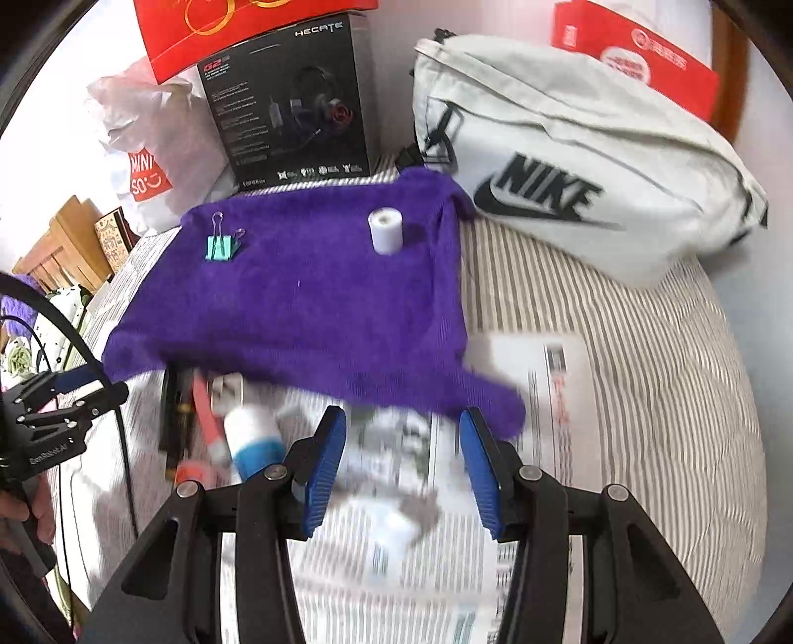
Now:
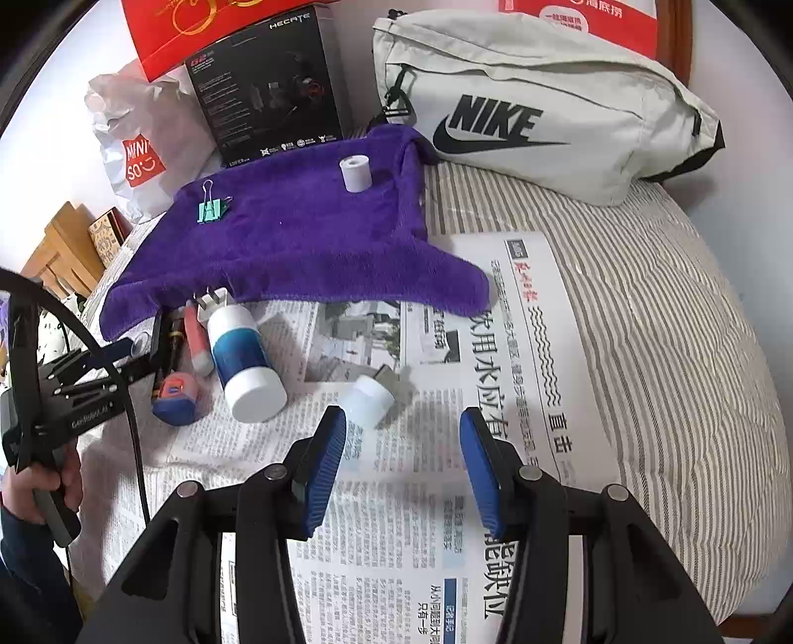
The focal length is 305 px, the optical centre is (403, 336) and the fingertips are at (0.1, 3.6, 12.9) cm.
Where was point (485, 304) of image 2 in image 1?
[517, 429]
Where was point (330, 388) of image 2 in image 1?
[357, 502]
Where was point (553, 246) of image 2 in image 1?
[590, 350]
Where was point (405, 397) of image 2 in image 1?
[430, 521]
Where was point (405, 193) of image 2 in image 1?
[441, 273]
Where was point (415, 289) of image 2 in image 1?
[447, 409]
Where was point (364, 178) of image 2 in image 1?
[394, 240]
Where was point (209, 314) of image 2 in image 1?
[225, 411]
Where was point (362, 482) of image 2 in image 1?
[389, 597]
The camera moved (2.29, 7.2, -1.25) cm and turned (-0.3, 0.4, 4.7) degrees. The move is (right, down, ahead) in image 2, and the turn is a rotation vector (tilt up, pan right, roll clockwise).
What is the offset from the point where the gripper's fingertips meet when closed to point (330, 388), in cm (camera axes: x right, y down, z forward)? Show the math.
Same point in image 1: (357, 502)
Lens distortion: too large to triangulate
Depth by eye ≈ 17.7 cm
Right of the camera = (x - centre x) × depth / focal length = (330 - 403) × 17.7 / 305 = -4.2 cm
Down from the camera = (y - centre y) × depth / focal length = (388 - 336) × 17.7 / 305 = 3.0 cm
From the fingertips = (right, down, depth) - fingertips = (-4.2, 3.0, 17.7) - (0.1, 3.6, 12.9) = (-4.3, -0.6, 4.8) cm
Between the fingers? no
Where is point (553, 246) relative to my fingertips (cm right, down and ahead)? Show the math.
Same point in image 1: (590, 350)
Lens distortion: too large to triangulate
Depth by eye ≈ 22.2 cm
Right of the camera ≈ 12.4 cm
Down from the camera ≈ -7.4 cm
From the fingertips = (right, down, depth) - fingertips = (12.4, -7.4, 22.2) - (0.1, 3.6, 12.9) = (12.3, -11.0, 9.3) cm
Between the fingers? no
